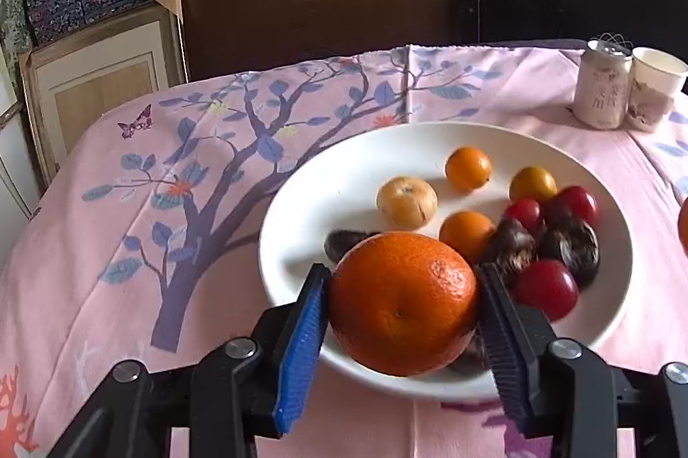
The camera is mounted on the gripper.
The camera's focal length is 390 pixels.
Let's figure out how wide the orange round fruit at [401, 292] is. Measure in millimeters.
42 millimeters
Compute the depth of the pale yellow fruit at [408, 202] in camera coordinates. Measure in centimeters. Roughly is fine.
27 centimeters
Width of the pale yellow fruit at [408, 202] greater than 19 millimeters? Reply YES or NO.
YES
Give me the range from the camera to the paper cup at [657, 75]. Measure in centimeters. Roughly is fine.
35 centimeters
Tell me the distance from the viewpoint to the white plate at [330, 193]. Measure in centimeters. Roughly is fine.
31 centimeters
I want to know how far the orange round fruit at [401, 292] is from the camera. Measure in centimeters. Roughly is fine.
10 centimeters
